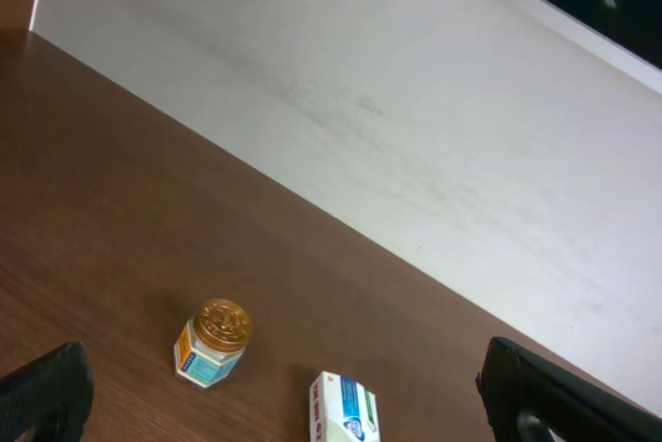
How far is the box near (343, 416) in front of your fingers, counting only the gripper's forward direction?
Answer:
128 millimetres
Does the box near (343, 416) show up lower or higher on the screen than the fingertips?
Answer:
lower
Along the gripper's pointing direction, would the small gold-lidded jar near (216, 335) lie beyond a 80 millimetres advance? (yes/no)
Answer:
yes
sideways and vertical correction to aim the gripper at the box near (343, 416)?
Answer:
right 39 millimetres, down 185 millimetres
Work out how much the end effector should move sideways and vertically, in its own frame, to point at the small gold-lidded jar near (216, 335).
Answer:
left 50 millimetres, down 118 millimetres
